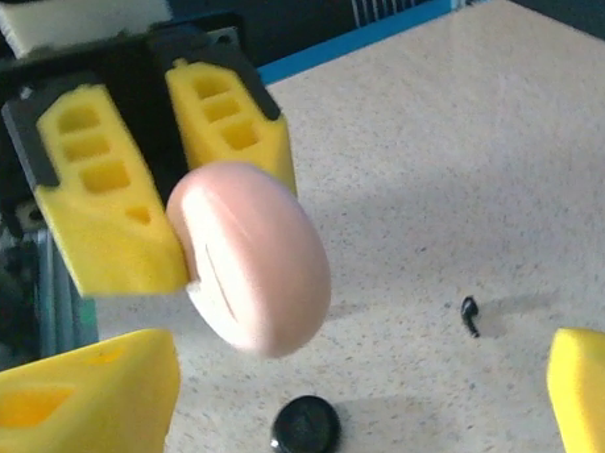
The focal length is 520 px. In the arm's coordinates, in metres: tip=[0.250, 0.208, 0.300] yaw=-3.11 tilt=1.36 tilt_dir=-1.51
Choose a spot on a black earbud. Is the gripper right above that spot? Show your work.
Black earbud: pixel (469, 314)
Going straight down, the gripper lands: below the picture
Offset right in the picture ≈ 0.053 m
Offset up in the picture ≈ 0.198 m
Picture right, in the arm's axes = (cos(yaw), sin(yaw)) = (cos(-3.11), sin(-3.11)) = (-1.000, -0.032)
Picture up, in the arm's axes = (-sin(yaw), cos(yaw)) = (0.032, -1.000)
Move = offset right * picture right + offset up * picture up = 0.053 * (-1.000, -0.032) + 0.198 * (0.032, -1.000) = (-0.047, -0.200) m
New position = tip + move = (0.250, 0.208) + (-0.047, -0.200) = (0.203, 0.008) m
Length of the move = sqrt((-0.047)^2 + (-0.200)^2) = 0.205 m
Lined up (within 0.02 m)? 0.205 >= 0.02, so no
